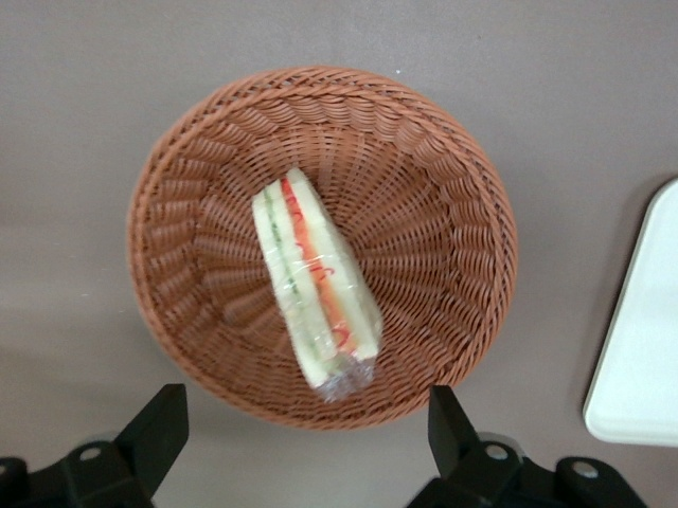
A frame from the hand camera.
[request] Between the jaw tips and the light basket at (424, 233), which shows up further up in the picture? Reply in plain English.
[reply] The light basket at (424, 233) is further up in the picture.
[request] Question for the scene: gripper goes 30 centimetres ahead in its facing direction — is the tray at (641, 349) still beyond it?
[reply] No
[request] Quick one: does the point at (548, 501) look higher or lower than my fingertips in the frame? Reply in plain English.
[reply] The point at (548, 501) is lower in the frame.
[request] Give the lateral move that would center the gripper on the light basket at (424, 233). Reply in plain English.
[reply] Approximately 8 centimetres right.
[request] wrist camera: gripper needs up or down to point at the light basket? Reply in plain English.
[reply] Up, in the camera frame.
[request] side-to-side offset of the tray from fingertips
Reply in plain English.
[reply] Probably 29 centimetres right.
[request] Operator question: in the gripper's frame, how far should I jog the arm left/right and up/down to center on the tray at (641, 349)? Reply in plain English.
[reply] Shift 29 centimetres right and 7 centimetres down.
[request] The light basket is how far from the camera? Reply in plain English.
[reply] I'd estimate 34 centimetres.
